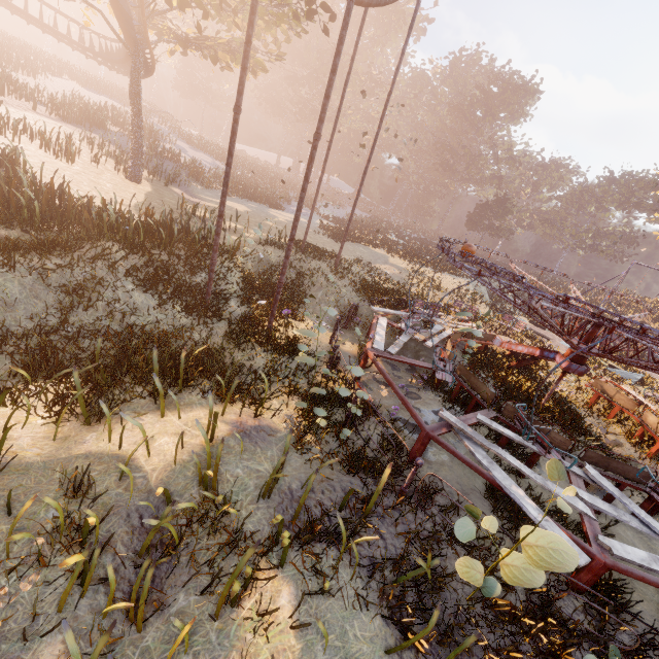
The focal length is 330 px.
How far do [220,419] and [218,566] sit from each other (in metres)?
2.87

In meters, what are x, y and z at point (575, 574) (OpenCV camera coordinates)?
(4.04, 4.02, 5.42)

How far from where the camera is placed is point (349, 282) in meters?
15.2

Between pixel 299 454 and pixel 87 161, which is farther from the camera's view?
pixel 87 161

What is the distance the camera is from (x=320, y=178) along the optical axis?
15.9 m

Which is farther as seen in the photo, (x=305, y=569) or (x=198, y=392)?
(x=198, y=392)

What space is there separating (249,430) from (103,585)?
10.0 ft

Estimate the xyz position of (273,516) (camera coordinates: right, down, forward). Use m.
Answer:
(-0.87, 2.89, 5.10)

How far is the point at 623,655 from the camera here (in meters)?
4.72

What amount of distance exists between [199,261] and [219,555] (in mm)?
9079

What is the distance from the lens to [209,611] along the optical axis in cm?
390

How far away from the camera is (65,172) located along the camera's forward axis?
1540cm

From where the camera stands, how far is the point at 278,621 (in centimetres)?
399

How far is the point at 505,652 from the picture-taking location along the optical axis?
4266mm

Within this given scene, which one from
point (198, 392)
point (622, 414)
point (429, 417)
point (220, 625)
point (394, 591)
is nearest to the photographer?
point (220, 625)

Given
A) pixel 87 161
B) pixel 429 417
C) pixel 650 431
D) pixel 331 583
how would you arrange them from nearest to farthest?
pixel 331 583 < pixel 429 417 < pixel 650 431 < pixel 87 161

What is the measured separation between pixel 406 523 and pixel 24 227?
1280cm

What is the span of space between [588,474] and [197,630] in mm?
7624

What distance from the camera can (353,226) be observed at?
36031 mm

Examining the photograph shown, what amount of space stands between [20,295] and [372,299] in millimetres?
10875

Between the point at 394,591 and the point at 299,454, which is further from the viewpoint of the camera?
the point at 299,454

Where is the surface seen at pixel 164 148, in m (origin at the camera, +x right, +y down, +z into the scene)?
(-13.64, -14.91, 27.19)

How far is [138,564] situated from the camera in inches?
159
